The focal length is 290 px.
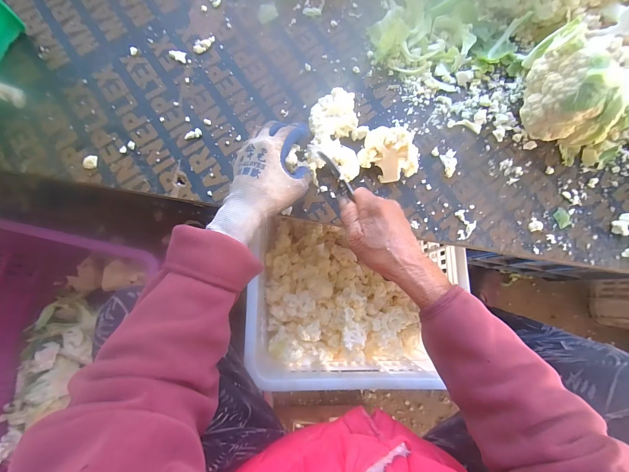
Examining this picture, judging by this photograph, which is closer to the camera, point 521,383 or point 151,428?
point 151,428

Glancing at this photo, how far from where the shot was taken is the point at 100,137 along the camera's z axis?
1.318ft

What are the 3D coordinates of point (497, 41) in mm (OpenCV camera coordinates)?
(280, -296, 443)

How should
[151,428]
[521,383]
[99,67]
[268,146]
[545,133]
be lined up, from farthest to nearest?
[99,67] → [545,133] → [268,146] → [521,383] → [151,428]

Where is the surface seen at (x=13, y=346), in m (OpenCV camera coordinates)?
(-0.607, 0.223, 0.585)

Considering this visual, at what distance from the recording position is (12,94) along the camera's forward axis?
0.393 metres

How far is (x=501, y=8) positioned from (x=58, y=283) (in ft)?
3.239

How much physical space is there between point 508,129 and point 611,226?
0.196m

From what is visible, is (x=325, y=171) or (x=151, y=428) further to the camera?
(x=325, y=171)

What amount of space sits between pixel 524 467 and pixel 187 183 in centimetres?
45.6

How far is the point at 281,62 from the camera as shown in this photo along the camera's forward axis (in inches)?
17.15

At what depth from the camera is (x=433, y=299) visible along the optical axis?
0.900 feet

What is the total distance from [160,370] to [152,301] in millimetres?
63

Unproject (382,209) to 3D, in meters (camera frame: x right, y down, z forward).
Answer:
(0.070, -0.027, 0.298)

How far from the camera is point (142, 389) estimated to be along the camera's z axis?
0.747 ft

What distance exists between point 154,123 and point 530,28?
0.590m

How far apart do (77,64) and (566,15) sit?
69.5 cm

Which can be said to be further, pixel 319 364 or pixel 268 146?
pixel 319 364

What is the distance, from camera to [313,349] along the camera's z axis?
512 millimetres

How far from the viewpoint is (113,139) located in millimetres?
403

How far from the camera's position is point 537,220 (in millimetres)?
403

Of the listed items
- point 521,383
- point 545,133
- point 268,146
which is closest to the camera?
point 521,383

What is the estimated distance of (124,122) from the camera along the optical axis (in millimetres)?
407
